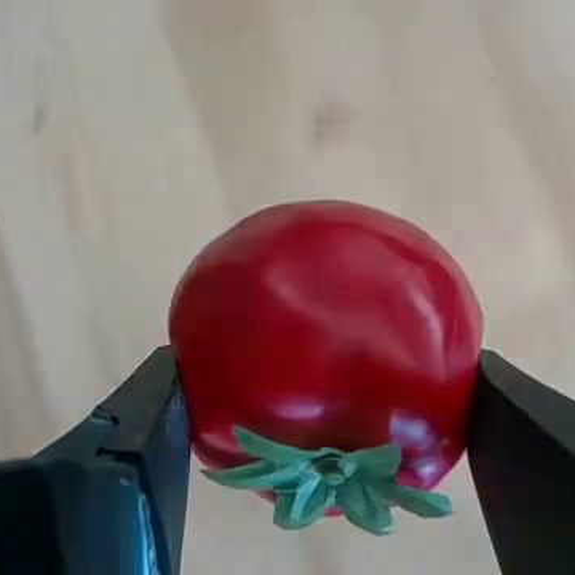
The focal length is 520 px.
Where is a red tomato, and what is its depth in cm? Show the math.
Location: (328, 320)
Endpoints: (170, 325), (477, 354)
Span in pixels = √((477 − 170)² + (354 − 325)²) = 308 px
Real span ≈ 5.4 cm
Depth = focal length × real span ÷ span in pixels = 520 × 5.4 ÷ 308 = 9.1 cm
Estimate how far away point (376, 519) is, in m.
0.089
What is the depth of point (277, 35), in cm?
22.4
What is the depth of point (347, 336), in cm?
8.5
